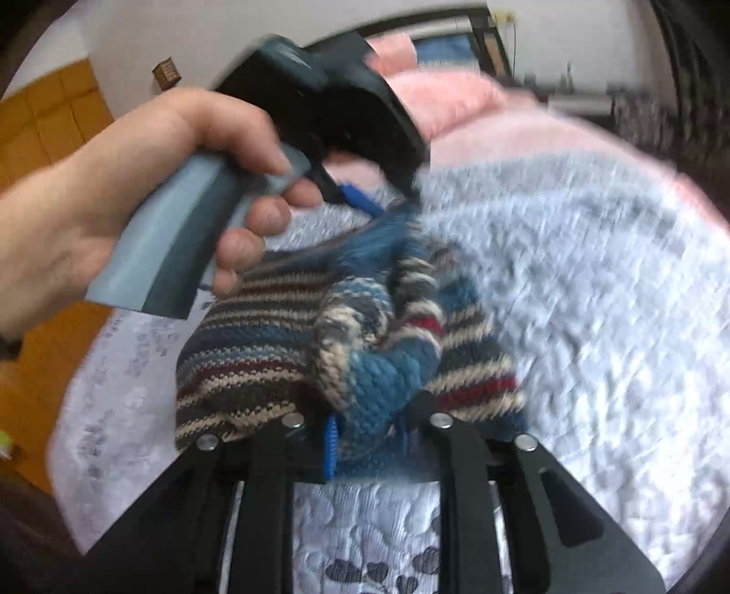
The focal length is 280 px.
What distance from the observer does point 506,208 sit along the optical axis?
317mm

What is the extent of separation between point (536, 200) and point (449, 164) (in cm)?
22.3

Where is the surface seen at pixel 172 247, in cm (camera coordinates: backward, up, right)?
(-8.2, 1.9, -6.9)

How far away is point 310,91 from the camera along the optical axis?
0.104 metres

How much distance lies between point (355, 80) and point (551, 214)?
0.957 feet

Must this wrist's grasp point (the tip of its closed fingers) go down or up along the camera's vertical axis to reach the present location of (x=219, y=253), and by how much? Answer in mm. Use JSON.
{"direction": "up", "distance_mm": 55}

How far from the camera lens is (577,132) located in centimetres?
46.6

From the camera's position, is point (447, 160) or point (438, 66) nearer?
point (447, 160)

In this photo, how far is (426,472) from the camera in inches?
2.81

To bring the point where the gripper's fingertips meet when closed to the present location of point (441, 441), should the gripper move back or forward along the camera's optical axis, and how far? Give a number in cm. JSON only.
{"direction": "back", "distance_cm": 5.7}

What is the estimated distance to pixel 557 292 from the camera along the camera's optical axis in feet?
0.676

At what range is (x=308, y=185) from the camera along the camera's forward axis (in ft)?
0.449

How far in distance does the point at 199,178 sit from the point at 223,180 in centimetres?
1.1

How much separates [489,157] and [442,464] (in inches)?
21.56

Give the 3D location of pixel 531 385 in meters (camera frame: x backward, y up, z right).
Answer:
(-0.163, -0.059, 0.115)

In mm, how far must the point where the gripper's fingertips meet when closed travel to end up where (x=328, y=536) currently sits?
122

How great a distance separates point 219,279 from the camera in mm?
103

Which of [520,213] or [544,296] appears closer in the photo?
[544,296]

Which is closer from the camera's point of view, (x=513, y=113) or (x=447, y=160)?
(x=447, y=160)

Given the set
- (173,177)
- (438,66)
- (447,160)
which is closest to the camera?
(173,177)

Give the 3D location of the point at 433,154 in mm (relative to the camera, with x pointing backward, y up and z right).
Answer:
(-553, 325, 151)

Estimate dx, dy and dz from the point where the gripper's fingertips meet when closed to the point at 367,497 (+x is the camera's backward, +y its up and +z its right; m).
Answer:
(-0.021, -0.091, 0.000)

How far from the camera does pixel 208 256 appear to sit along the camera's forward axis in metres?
0.095

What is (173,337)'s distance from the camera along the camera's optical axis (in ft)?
1.277

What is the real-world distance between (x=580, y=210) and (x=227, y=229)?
376mm

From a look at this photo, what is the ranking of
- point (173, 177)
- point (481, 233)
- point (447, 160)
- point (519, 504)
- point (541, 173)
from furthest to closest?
point (447, 160), point (541, 173), point (481, 233), point (173, 177), point (519, 504)
